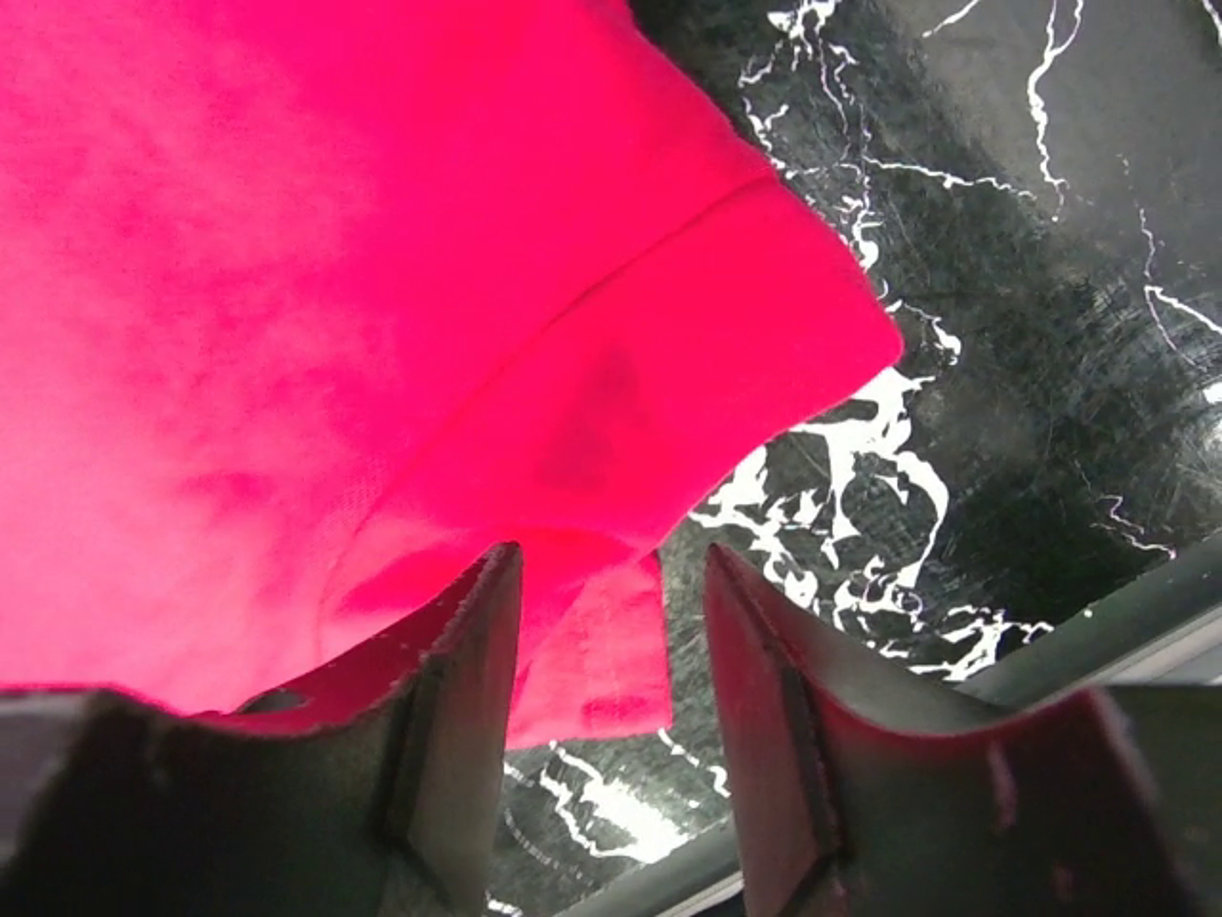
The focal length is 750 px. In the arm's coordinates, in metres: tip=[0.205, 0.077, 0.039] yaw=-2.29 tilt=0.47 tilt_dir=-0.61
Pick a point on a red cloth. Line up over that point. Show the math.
Red cloth: pixel (384, 287)
Spot straight below the gripper: (614, 525)
Offset right in the image: about -0.046 m
Offset up in the image: about 0.051 m
Image right, in the arm's axes = (cos(yaw), sin(yaw)) = (cos(-2.29), sin(-2.29)) = (-0.659, -0.752)
Image up, in the arm's axes = (-sin(yaw), cos(yaw)) = (0.752, -0.659)
Move = offset right * image right + offset up * image up = -0.046 * (-0.659, -0.752) + 0.051 * (0.752, -0.659) = (0.069, 0.001) m
New position = tip + move = (0.205, 0.077) + (0.069, 0.001) = (0.274, 0.078) m
Distance to move = sqrt(0.069^2 + 0.001^2) = 0.069 m
Already lined up (within 0.02 m)? 0.069 >= 0.02, so no
